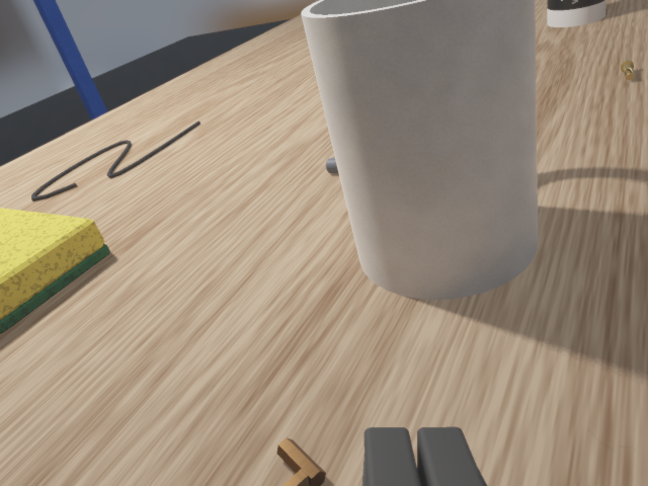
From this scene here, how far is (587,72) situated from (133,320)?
34.5 cm

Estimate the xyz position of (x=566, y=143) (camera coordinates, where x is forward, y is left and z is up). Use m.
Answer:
(0.282, -0.134, 0.055)

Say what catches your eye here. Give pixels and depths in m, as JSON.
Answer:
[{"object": "mug", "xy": [432, 137], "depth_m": 0.162}, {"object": "bolt", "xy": [628, 69], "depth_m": 0.335}]

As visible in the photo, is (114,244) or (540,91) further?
(540,91)

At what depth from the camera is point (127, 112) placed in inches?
23.59

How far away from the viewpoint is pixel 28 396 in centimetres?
20.6

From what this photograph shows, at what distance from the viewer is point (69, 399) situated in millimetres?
199

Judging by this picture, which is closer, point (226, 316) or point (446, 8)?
point (446, 8)

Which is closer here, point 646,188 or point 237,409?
point 237,409

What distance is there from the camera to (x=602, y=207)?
22.4 centimetres

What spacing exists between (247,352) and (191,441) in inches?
1.59

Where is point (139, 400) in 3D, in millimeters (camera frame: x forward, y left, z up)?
(189, 69, -59)

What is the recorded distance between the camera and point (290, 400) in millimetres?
173

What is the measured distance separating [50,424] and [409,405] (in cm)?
13.4

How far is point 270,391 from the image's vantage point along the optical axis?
17.8cm

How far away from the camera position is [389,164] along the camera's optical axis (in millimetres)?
172

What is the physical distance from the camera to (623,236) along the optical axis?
0.670 ft

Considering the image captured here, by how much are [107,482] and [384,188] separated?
132 millimetres
